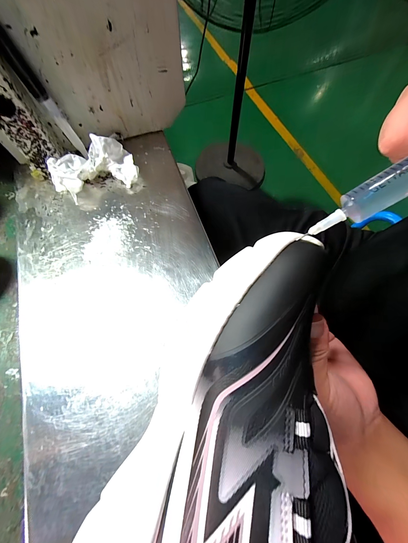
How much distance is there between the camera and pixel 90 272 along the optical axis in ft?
0.87

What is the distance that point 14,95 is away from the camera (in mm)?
227

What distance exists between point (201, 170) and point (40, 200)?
3.511ft

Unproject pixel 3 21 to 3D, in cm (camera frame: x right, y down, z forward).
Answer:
(-19.5, -24.4, 20.7)

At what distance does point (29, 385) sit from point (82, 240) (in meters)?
0.17

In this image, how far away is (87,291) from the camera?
258mm

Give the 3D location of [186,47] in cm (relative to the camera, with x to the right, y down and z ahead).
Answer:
(-15.4, -196.5, 185.8)

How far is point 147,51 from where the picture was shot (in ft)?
0.86

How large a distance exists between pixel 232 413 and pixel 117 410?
0.16 meters

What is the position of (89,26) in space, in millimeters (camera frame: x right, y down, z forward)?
(-124, -264, 229)

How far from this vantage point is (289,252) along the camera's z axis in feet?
0.39

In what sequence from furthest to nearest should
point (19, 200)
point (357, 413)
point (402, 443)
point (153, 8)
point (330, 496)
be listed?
point (19, 200), point (153, 8), point (402, 443), point (357, 413), point (330, 496)

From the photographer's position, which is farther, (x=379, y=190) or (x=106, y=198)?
(x=106, y=198)

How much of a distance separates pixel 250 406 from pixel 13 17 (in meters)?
0.39

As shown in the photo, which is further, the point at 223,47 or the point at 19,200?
the point at 223,47

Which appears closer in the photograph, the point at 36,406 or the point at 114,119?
the point at 36,406

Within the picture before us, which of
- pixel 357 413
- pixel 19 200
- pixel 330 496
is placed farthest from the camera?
pixel 19 200

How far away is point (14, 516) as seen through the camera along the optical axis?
0.650 ft

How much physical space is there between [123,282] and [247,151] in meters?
1.26

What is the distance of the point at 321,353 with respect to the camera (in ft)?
0.47

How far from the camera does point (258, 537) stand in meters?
0.08

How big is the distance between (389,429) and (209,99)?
2.02 metres

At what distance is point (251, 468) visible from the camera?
9.0 cm
